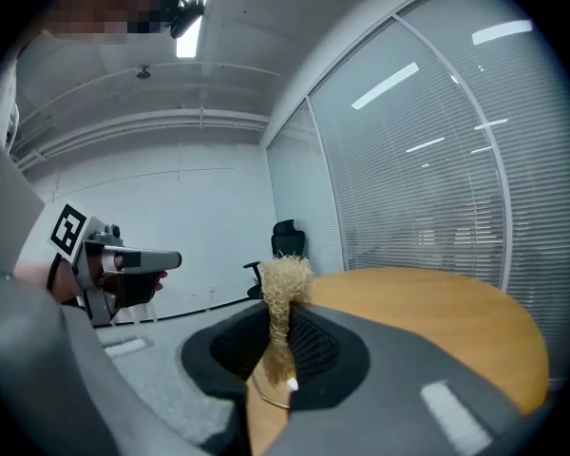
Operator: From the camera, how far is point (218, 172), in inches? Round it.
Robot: 79 in
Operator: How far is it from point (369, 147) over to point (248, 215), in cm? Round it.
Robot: 178 cm
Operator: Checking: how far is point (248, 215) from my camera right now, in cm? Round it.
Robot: 217 cm
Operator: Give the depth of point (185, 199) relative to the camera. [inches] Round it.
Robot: 70 in
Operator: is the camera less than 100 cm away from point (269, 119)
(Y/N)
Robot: N
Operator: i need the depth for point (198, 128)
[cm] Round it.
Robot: 191 cm
